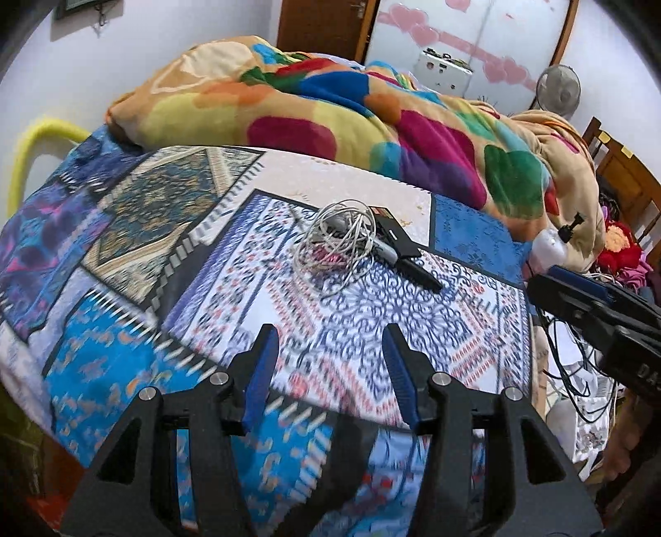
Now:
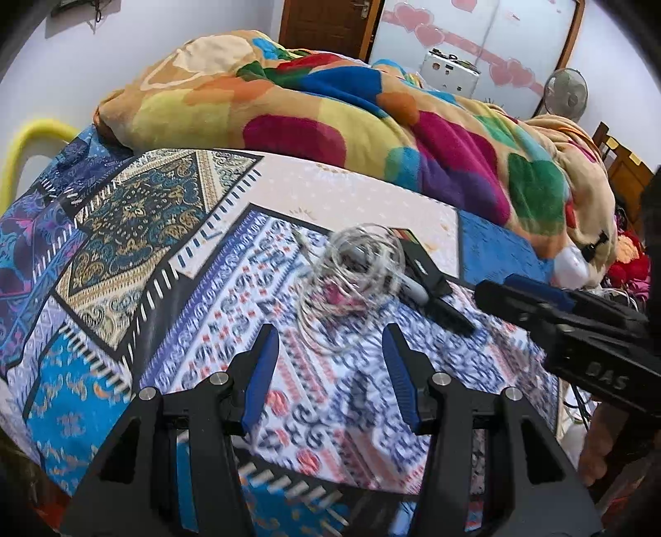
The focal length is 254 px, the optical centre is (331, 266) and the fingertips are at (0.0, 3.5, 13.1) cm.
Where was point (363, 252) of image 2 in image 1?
[344, 222]
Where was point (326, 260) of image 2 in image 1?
[315, 228]
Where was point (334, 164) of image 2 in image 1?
[325, 157]
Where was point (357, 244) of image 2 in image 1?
[340, 216]
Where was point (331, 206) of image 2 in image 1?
[322, 191]
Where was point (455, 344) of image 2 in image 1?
[423, 298]
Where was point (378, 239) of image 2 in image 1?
[355, 211]
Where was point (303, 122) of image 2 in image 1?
[299, 122]
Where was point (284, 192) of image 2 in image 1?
[283, 180]
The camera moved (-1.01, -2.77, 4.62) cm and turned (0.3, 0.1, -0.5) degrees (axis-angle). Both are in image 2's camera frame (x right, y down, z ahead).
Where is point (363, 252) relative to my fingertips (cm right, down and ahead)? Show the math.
Same point in image 1: (344, 222)
Lens distortion: small
Corrected for the turn = (344, 222) rotated by (-0.3, -0.1, 0.5) degrees = (344, 223)
Disparity in y = 223 - 252 = -29 px
Pixels from centre = 223 - 266 = -43 px
Depth = (focal length · move down - pixels from centre · move ahead) / disparity = (254 · (-2.77) - (-43) · 4.62) / (-29) = (-703.58 - (-198.66)) / (-29) = -504.92 / (-29) = 17.4 cm
Right of the camera = (x - centre x) · depth / focal length = (363 - 331) · 17.4 / 254 = 2.2 cm
Down from the camera = (y - centre y) · depth / focal length = (252 - 266) · 17.4 / 254 = -1.0 cm
Offset = (right, down, depth) - fingertips = (2.2, -1.0, 17.4) - (0.0, 3.5, 13.1) = (2.2, -4.5, 4.3) cm
Between the fingers? no
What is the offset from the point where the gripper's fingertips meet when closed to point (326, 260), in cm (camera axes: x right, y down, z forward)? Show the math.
Same point in image 1: (315, 228)
Lens distortion: small
Corrected for the turn = (315, 228) rotated by (-0.3, -0.1, 0.5) degrees = (315, 229)
Disparity in y = 229 - 260 = -31 px
Pixels from centre = 229 - 266 = -37 px
Depth = (focal length · move down - pixels from centre · move ahead) / disparity = (254 · (-2.77) - (-37) · 4.62) / (-31) = (-703.58 - (-170.94)) / (-31) = -532.64 / (-31) = 17.2 cm
Right of the camera = (x - centre x) · depth / focal length = (326 - 331) · 17.2 / 254 = -0.3 cm
Down from the camera = (y - centre y) · depth / focal length = (260 - 266) · 17.2 / 254 = -0.4 cm
Offset = (right, down, depth) - fingertips = (-0.3, -0.4, 17.2) - (0.0, 3.5, 13.1) = (-0.3, -3.9, 4.1) cm
Between the fingers? no
